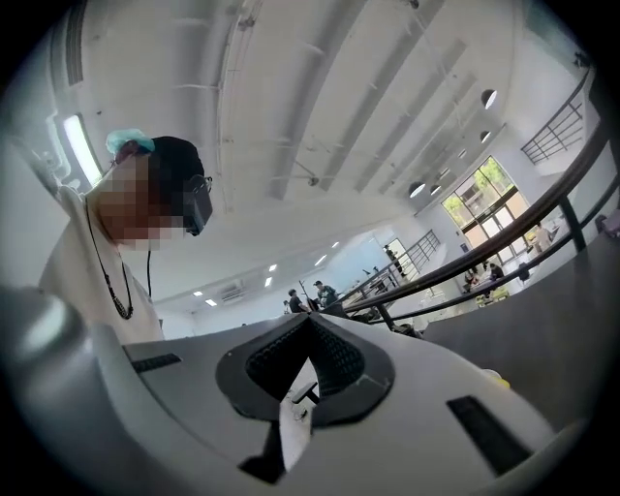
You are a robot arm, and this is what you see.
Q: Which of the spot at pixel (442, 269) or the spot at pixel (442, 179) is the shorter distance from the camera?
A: the spot at pixel (442, 269)
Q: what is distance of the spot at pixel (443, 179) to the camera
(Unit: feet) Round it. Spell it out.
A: thirteen feet
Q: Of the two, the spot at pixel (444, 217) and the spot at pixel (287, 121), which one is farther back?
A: the spot at pixel (444, 217)
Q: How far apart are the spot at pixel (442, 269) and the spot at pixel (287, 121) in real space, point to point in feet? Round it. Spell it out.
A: eight feet
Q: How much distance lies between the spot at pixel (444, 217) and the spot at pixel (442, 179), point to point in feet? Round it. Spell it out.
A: five feet
